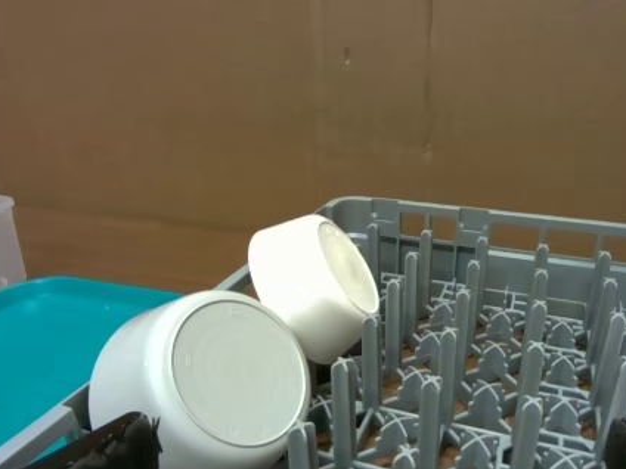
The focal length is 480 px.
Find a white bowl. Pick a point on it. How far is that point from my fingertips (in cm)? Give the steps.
Where the fingertips would meet: pixel (380, 438), depth ≈ 9.5 cm
White bowl: pixel (200, 363), depth ≈ 24.0 cm
Ahead = object depth - fingertip depth = 24.0 - 9.5 = 14.5 cm
Right of the fingertips ≈ -9.1 cm
Down from the fingertips ≈ 1.6 cm
Total distance = √(ahead² + right² + down²) = √(14.5² + (-9.1)² + 1.6²) = 17.2 cm
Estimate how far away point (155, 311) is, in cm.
25.5
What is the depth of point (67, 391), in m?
0.38
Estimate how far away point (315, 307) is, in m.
0.33
